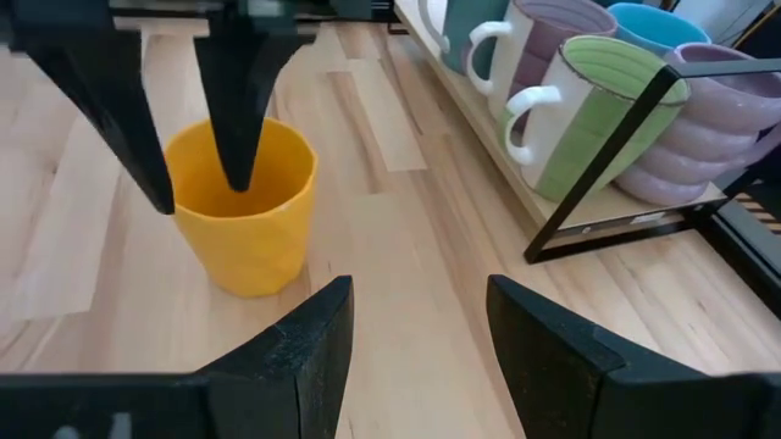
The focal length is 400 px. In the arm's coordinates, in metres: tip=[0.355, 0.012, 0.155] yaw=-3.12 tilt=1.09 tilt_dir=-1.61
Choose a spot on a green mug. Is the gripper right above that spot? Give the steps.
Green mug: at (603, 66)
Going straight down, the gripper lands at: (368, 437)
Gap right in the image ≈ 0.153 m
Gap up in the image ≈ 0.222 m
Image right, in the arm's axes = (cos(yaw), sin(yaw)) = (cos(-3.12), sin(-3.12)) = (-1.000, -0.022)
Image up, in the arm's axes = (-sin(yaw), cos(yaw)) = (0.022, -1.000)
Move = gap right × image right + gap up × image up = 0.153 × (-1.000, -0.022) + 0.222 × (0.022, -1.000) = (-0.148, -0.225) m
Goal = tip + move = (0.355, 0.012) + (-0.148, -0.225) = (0.207, -0.213) m
Length of the move = √((-0.148)² + (-0.225)²) = 0.269 m
Lined up (within 0.02 m)? 0.269 ≥ 0.02, so no
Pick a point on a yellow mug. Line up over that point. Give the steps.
Yellow mug: at (245, 227)
Going straight down, the gripper lands at: (368, 437)
Gap right in the image ≈ -0.076 m
Gap up in the image ≈ 0.074 m
Image right, in the arm's axes = (cos(yaw), sin(yaw)) = (cos(-3.12), sin(-3.12)) = (-1.000, -0.022)
Image up, in the arm's axes = (-sin(yaw), cos(yaw)) = (0.022, -1.000)
Move = gap right × image right + gap up × image up = -0.076 × (-1.000, -0.022) + 0.074 × (0.022, -1.000) = (0.078, -0.072) m
Goal = tip + move = (0.355, 0.012) + (0.078, -0.072) = (0.433, -0.060) m
Length of the move = √(0.078² + (-0.072)²) = 0.106 m
Already lined up (within 0.02 m)? 0.106 ≥ 0.02, so no
